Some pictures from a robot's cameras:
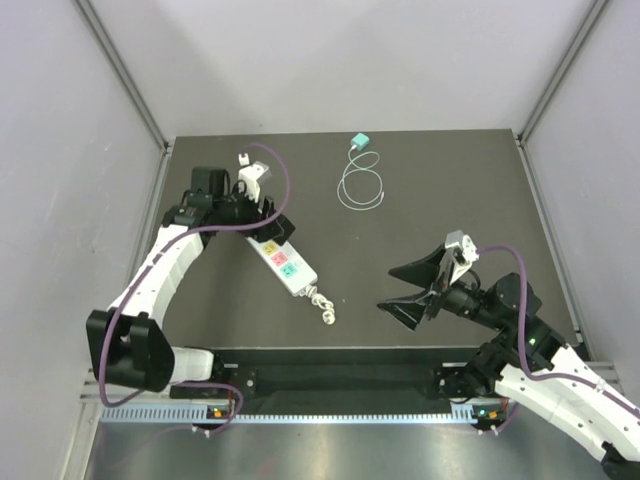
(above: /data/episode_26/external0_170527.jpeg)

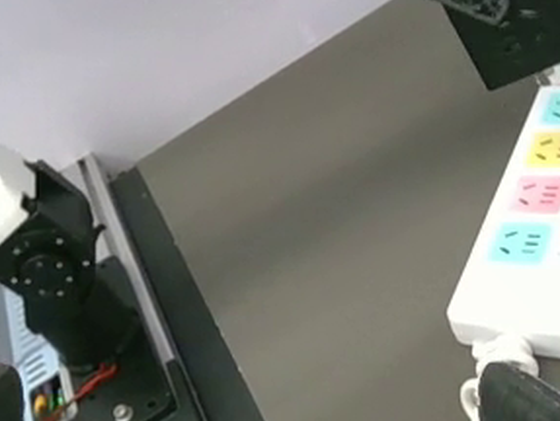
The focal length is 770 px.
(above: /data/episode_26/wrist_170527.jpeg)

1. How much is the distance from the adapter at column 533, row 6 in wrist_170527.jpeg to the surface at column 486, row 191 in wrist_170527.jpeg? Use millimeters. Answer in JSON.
{"value_mm": 195}
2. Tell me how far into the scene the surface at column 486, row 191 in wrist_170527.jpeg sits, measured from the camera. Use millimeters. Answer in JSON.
{"value_mm": 550}
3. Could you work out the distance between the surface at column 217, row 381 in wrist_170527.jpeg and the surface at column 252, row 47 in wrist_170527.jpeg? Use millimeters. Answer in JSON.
{"value_mm": 447}
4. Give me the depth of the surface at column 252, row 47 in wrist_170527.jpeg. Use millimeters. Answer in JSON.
{"value_mm": 865}
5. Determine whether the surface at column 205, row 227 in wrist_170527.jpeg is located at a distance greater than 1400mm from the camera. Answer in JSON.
{"value": false}
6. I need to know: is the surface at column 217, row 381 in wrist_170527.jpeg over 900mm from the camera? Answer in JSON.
{"value": false}
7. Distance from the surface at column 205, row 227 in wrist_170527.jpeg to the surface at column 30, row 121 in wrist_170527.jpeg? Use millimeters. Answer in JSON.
{"value_mm": 274}
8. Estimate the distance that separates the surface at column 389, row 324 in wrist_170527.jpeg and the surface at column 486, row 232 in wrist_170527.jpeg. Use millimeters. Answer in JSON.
{"value_mm": 86}
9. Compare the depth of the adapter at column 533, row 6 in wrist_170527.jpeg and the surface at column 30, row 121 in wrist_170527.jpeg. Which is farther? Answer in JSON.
{"value": "surface at column 30, row 121 in wrist_170527.jpeg"}
